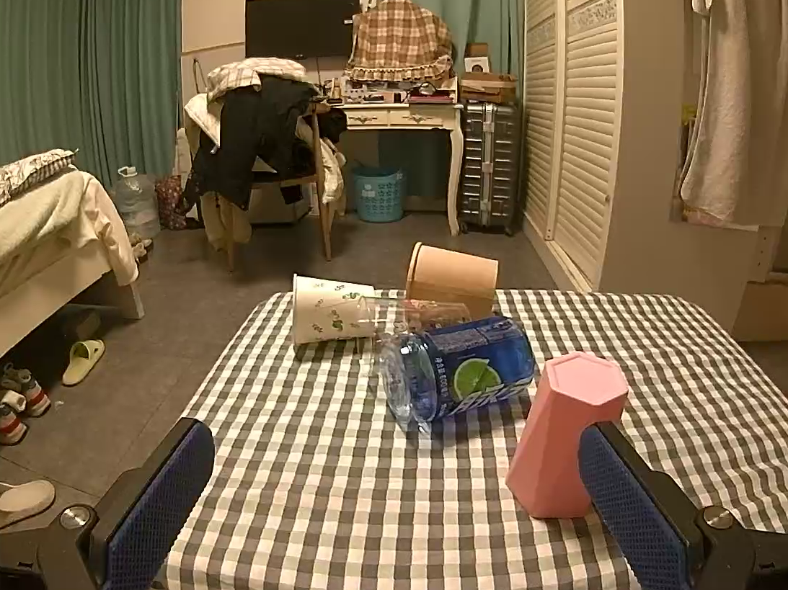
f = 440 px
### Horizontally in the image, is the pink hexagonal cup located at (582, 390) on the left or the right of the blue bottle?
right

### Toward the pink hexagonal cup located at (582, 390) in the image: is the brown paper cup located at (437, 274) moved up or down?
down

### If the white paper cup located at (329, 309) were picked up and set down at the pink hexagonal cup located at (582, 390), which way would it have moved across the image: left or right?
right

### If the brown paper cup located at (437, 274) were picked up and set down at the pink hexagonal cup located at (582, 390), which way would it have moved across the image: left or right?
right

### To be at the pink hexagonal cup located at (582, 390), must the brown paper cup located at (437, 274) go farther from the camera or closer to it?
closer

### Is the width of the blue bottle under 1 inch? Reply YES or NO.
NO

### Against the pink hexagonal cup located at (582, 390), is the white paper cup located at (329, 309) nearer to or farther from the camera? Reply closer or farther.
farther

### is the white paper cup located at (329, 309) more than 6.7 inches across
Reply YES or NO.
NO

